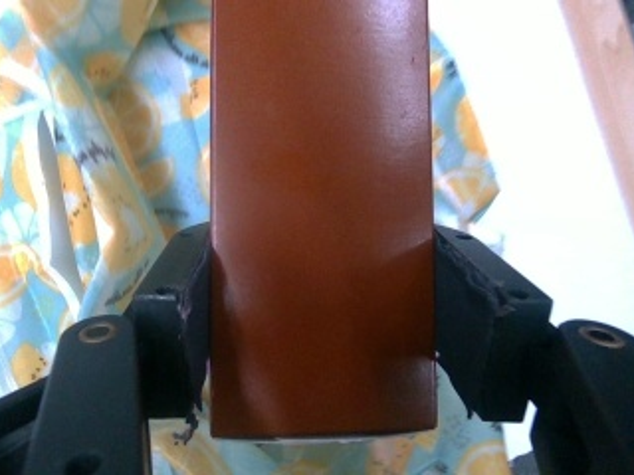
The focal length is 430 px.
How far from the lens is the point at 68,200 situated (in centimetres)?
19.6

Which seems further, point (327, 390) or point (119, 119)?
point (119, 119)

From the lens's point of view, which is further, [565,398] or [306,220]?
[306,220]

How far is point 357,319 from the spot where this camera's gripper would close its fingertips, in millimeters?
27

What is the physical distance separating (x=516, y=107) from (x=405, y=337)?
26.4cm

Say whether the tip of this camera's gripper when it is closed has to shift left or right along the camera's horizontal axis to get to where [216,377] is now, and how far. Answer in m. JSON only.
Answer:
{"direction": "left", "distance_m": 0.018}

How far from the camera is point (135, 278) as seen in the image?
168 millimetres

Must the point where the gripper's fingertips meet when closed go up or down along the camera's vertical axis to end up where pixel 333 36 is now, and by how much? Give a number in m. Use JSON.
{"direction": "up", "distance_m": 0.050}

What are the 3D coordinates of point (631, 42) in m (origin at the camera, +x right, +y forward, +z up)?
(0.248, 0.366, 0.155)

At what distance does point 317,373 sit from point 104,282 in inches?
3.99

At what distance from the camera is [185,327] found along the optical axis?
7.0 centimetres

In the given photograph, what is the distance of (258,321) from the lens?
87 mm

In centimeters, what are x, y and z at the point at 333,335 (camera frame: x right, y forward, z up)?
(0.3, 8.9, -2.0)

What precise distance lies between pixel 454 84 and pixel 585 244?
146 mm

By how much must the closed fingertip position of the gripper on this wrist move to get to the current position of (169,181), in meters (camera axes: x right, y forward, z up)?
(-0.077, 0.112, 0.037)

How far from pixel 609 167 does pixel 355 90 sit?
299 mm

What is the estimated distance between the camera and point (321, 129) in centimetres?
9.2

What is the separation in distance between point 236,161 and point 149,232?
11.1 cm

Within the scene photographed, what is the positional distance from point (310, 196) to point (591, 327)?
53 millimetres

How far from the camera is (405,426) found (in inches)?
3.51

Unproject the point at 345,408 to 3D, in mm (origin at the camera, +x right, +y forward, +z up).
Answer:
(6, 88, -35)

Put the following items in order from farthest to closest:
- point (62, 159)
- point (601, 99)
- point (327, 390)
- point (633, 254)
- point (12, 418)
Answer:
point (601, 99) > point (633, 254) > point (62, 159) > point (327, 390) > point (12, 418)

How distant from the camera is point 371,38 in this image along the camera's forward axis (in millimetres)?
94

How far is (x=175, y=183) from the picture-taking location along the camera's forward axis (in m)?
0.226

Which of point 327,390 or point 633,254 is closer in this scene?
point 327,390

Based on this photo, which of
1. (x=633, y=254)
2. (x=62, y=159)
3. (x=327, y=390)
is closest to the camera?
(x=327, y=390)

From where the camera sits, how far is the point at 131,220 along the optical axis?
0.531 ft
